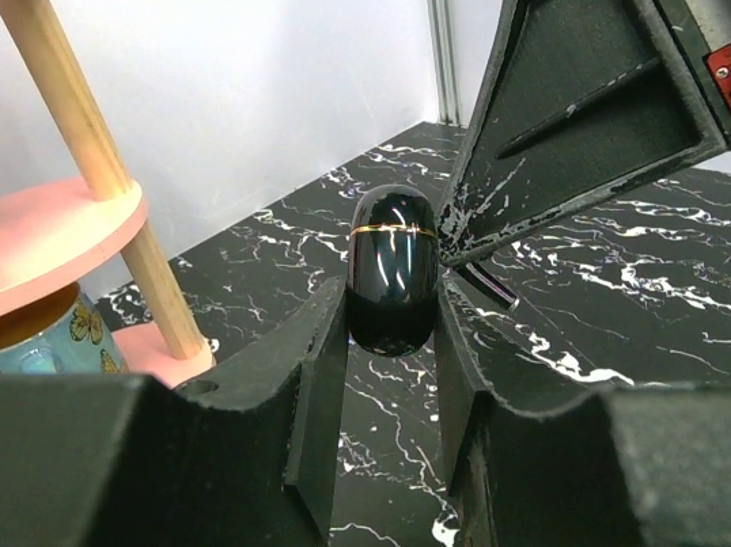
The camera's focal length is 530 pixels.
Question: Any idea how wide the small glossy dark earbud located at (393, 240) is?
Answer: 2.2 cm

